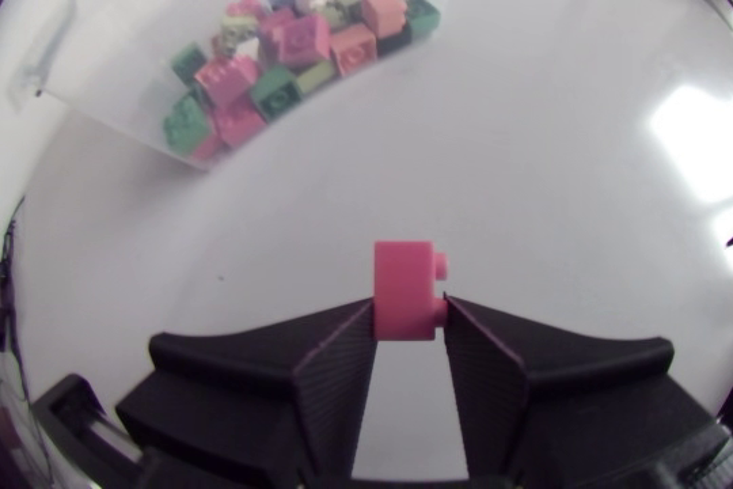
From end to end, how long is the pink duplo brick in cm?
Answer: 3.2
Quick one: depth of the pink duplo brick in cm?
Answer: 9.4
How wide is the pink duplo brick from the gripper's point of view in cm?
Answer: 1.9
